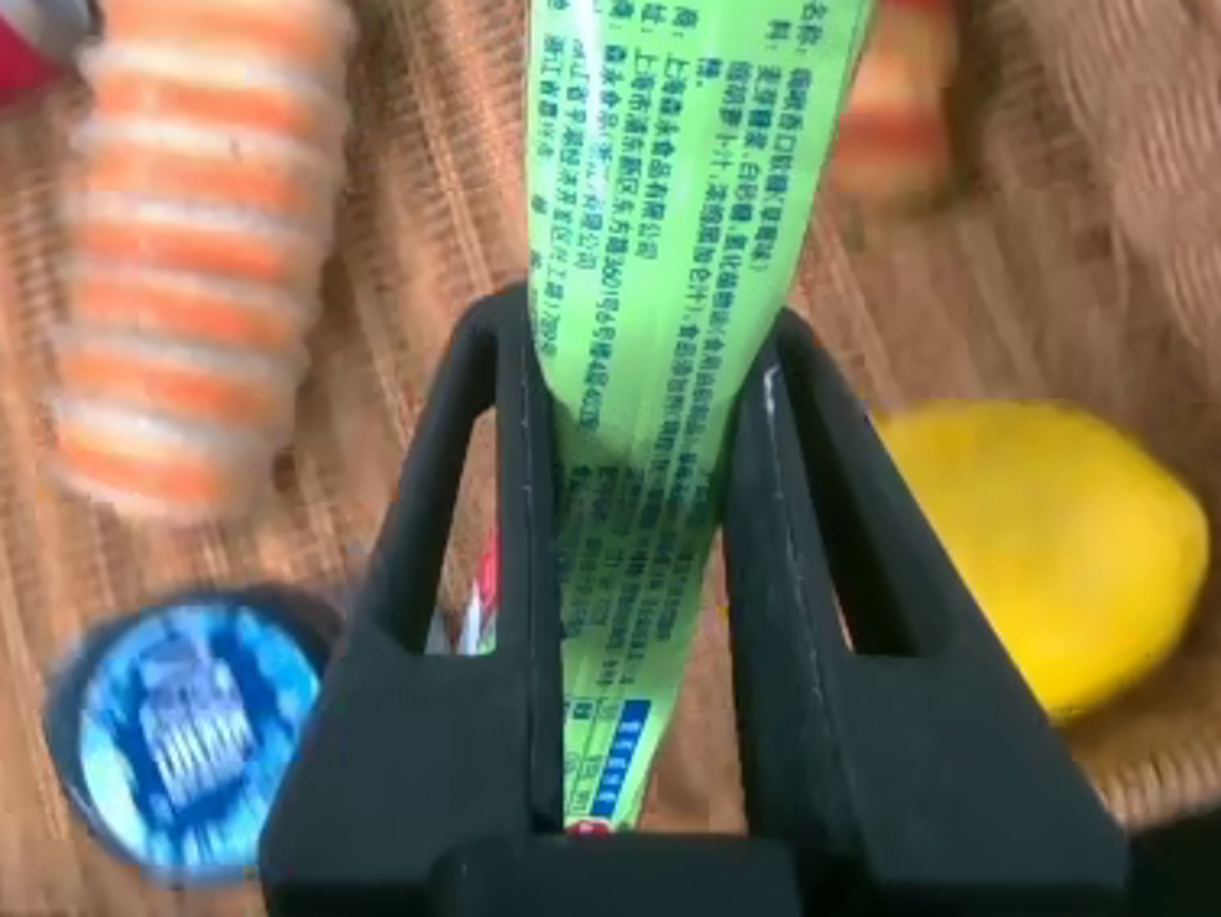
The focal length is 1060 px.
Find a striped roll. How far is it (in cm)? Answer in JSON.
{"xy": [212, 137], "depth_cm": 24.0}
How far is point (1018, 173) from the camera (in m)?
0.255
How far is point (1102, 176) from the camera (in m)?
0.249
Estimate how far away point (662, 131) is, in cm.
9.4
